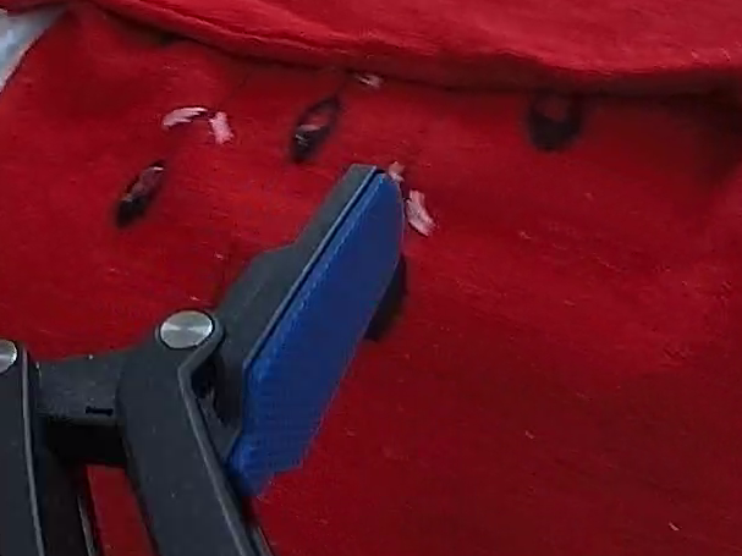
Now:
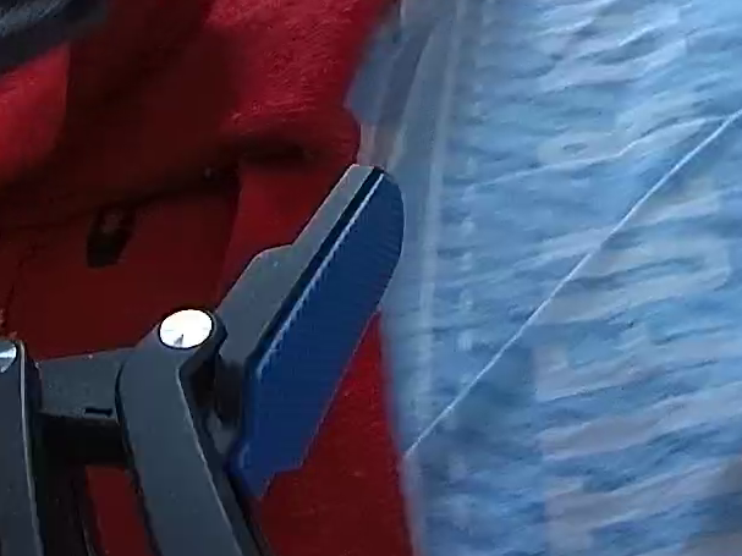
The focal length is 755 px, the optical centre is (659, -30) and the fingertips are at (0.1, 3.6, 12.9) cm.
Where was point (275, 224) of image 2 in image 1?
out of view
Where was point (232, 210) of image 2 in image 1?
out of view
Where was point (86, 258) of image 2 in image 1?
[527, 136]
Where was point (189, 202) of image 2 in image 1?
[659, 112]
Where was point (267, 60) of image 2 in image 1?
out of view
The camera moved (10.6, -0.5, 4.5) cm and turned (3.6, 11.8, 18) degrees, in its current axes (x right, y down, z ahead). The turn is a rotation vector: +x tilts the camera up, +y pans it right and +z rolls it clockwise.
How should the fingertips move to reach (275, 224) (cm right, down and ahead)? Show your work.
Same point in image 1: out of view, so can't triangulate
Depth ≈ 15.9 cm
Right of the camera ≈ -9.3 cm
Down from the camera ≈ 6.2 cm
Offset = (right, down, depth) − fingertips = (-9.3, 6.2, 15.9) − (0.1, 3.6, 12.9) = (-9.4, 2.6, 3.0) cm
Would the fingertips close on that exact spot? no
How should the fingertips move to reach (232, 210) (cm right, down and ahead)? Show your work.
Same point in image 1: out of view, so can't triangulate
Depth ≈ 17.4 cm
Right of the camera ≈ -11.6 cm
Down from the camera ≈ 6.6 cm
Offset = (right, down, depth) − fingertips = (-11.6, 6.6, 17.4) − (0.1, 3.6, 12.9) = (-11.7, 3.0, 4.5) cm
Would the fingertips close on that exact spot? no
